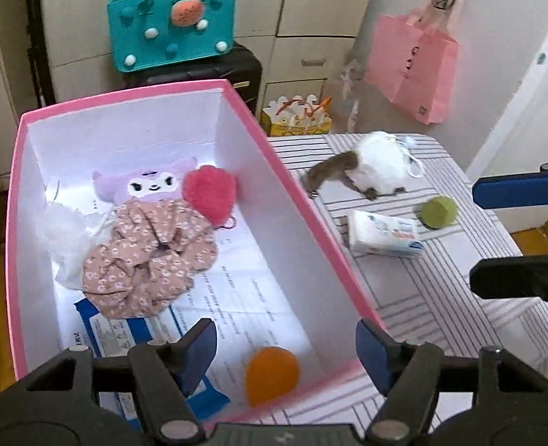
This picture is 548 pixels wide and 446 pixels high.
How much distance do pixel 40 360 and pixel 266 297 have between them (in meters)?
0.193

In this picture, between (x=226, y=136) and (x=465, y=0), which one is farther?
(x=465, y=0)

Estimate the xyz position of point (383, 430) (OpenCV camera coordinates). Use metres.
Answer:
(0.020, 0.038, 0.055)

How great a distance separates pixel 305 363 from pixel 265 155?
0.170m

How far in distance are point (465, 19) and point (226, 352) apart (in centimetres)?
100.6

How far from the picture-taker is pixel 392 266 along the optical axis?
0.368 m

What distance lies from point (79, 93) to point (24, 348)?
0.952 metres

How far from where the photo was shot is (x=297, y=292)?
0.285 meters

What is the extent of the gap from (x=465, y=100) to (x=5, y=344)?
1.471 meters

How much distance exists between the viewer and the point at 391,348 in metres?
0.107

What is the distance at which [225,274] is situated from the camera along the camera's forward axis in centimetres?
31.8

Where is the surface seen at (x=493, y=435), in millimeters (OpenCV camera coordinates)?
(40, 38, 47)

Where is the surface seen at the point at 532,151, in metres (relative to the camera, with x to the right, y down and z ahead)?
(0.830, -0.244, 0.926)

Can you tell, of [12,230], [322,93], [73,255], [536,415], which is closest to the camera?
[536,415]

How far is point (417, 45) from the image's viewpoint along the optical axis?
0.888m

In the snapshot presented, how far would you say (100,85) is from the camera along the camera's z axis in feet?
2.948

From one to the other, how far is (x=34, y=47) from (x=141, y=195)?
100.2cm

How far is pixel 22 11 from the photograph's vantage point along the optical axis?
0.779 meters

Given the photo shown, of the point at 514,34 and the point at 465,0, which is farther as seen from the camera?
the point at 465,0

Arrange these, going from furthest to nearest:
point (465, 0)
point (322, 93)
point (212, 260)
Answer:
point (322, 93) → point (465, 0) → point (212, 260)

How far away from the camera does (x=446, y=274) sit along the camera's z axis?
1.226ft

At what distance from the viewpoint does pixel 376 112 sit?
1.209 metres

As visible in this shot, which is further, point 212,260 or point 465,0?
point 465,0
